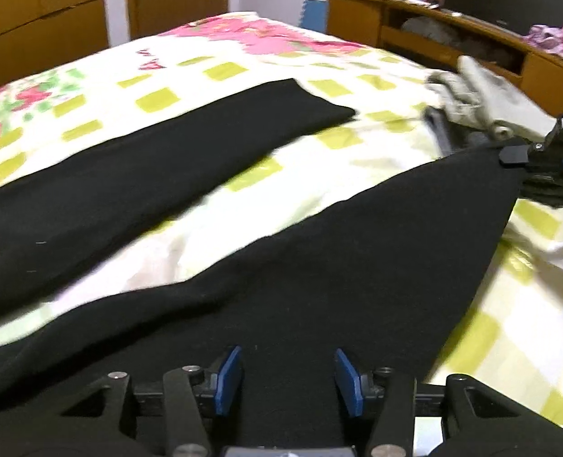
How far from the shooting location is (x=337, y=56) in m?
0.715

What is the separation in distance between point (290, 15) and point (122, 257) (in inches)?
105.31

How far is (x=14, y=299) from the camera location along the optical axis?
182mm

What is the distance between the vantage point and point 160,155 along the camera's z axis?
292 mm

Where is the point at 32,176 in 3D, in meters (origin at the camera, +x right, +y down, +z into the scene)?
(-0.237, -0.059, 0.261)

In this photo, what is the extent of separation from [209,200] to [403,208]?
0.513ft

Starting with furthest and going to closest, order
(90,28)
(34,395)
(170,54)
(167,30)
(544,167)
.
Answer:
(167,30)
(90,28)
(170,54)
(544,167)
(34,395)

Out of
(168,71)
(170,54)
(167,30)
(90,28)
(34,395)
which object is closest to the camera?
(34,395)

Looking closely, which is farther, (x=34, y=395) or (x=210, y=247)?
(x=210, y=247)

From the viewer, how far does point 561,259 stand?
9.07 inches

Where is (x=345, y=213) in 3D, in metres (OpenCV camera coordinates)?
(0.038, -0.009, 0.199)

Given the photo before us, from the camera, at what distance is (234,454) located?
2.21 inches

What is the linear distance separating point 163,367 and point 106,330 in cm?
3.7

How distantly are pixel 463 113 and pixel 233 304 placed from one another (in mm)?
347

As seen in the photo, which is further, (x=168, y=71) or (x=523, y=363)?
(x=168, y=71)

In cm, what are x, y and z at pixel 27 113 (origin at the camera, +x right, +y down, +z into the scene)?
(-44.7, -22.2, 45.8)

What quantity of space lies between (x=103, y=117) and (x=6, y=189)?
187 millimetres

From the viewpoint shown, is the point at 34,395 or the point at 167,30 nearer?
the point at 34,395

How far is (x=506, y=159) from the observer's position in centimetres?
20.6

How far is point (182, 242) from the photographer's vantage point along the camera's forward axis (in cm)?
24.5

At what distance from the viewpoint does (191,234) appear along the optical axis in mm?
250

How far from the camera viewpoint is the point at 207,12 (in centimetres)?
253.6
